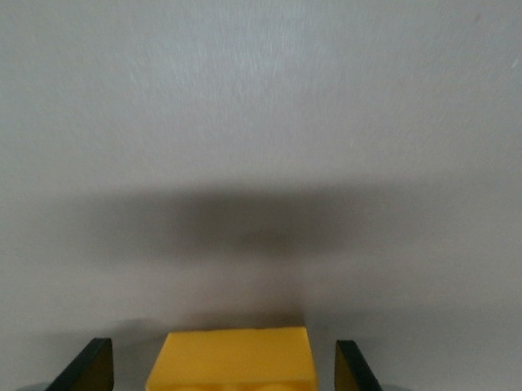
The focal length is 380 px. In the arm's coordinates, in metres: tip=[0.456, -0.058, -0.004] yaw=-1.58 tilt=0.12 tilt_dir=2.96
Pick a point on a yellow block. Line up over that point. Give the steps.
Yellow block: pixel (230, 381)
Going straight down, the gripper lands at: (225, 348)
Gap right in the image ≈ 0.004 m
Gap up in the image ≈ 0.003 m
Image right, in the arm's axes = (cos(yaw), sin(yaw)) = (cos(-1.58), sin(-1.58)) = (-0.009, -1.000)
Image up, in the arm's axes = (-sin(yaw), cos(yaw)) = (1.000, -0.009)
Move = gap right × image right + gap up × image up = 0.004 × (-0.009, -1.000) + 0.003 × (1.000, -0.009) = (0.003, -0.004) m
Goal = tip + move = (0.456, -0.058) + (0.003, -0.004) = (0.459, -0.062) m
Distance to move = √(0.003² + (-0.004)²) = 0.005 m
Lined up already (within 0.02 m)? 0.005 < 0.02, so yes
